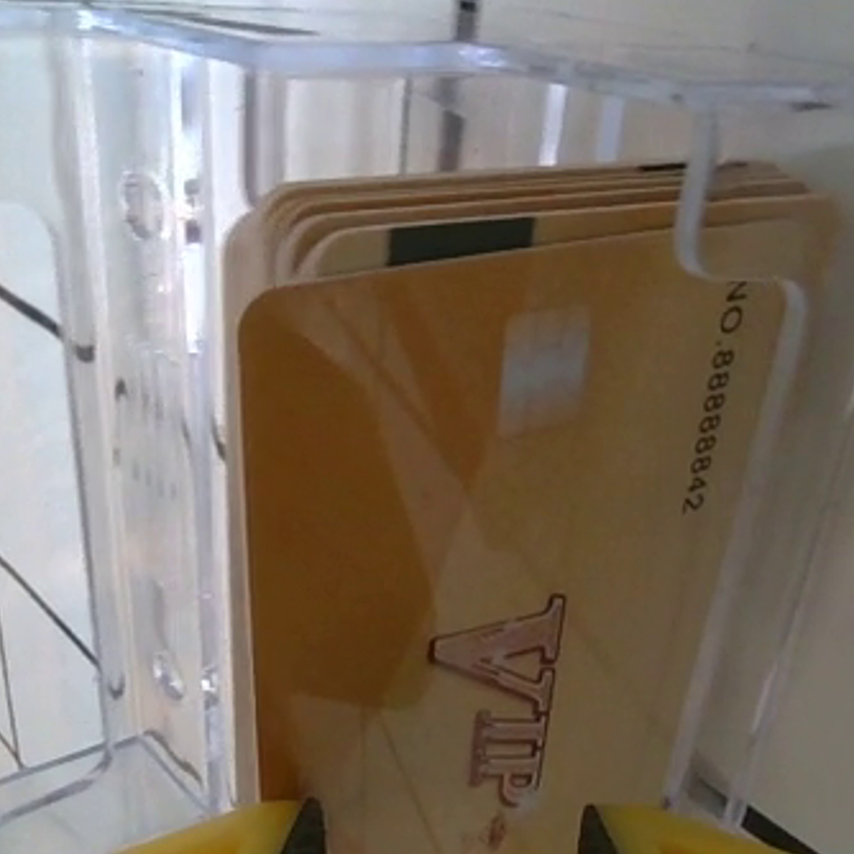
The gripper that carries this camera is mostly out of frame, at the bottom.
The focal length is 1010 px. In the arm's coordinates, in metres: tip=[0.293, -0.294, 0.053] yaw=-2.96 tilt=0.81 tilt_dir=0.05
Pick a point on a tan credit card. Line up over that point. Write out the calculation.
Tan credit card: at (466, 630)
Where the gripper would land: (619, 735)
Gap right in the image: about -0.004 m
Gap up in the image: about 0.019 m
Image right, in the arm's axes = (cos(yaw), sin(yaw)) = (cos(-2.96), sin(-2.96)) = (-0.984, -0.181)
Image up, in the arm's axes = (-sin(yaw), cos(yaw)) = (0.181, -0.984)
Move = gap right * image right + gap up * image up = -0.004 * (-0.984, -0.181) + 0.019 * (0.181, -0.984) = (0.007, -0.018) m
Goal = tip + move = (0.293, -0.294) + (0.007, -0.018) = (0.300, -0.312) m
Distance to move = sqrt(0.007^2 + (-0.018)^2) = 0.019 m
Lined up already (within 0.02 m)? 0.019 < 0.02, so yes
